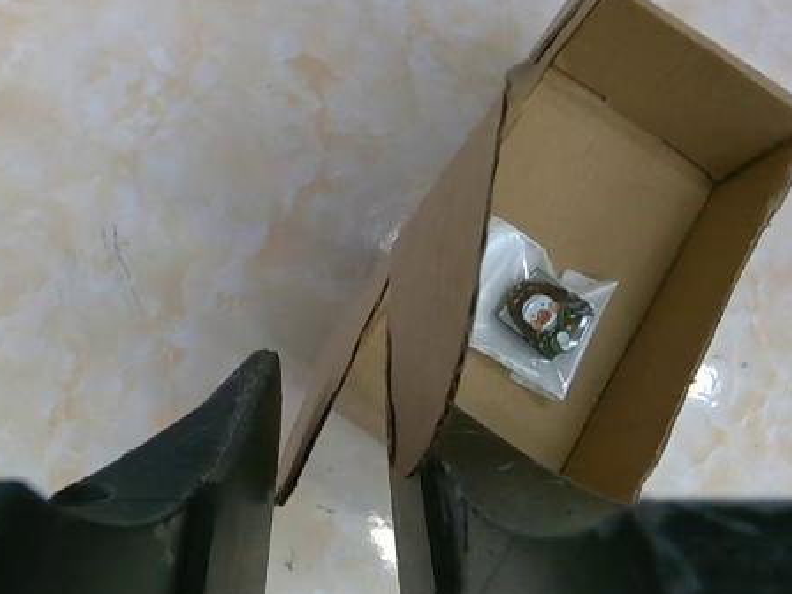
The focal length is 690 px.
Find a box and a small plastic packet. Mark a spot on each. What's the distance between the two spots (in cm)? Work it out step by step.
Box: at (637, 149), depth ≈ 28.7 cm
Small plastic packet: at (534, 317), depth ≈ 25.6 cm
Offset in the image plane ≈ 8.6 cm
Depth offset = 28.7 − 25.6 = 3.1 cm
Total distance = √(offset in the image plane² + depth offset²) = √(8.6² + 3.1²) = 9.1 cm
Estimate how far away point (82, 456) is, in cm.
26.0
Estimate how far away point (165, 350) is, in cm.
27.0
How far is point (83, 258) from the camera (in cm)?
27.8
